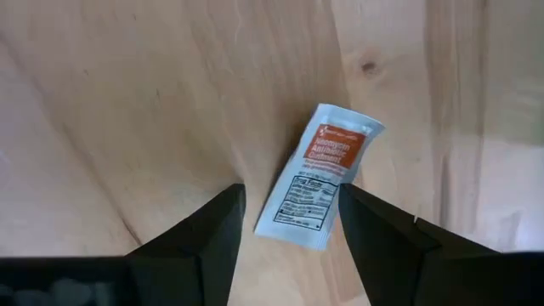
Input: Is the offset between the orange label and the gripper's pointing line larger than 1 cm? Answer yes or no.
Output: Yes.
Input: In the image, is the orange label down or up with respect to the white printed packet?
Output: Up.
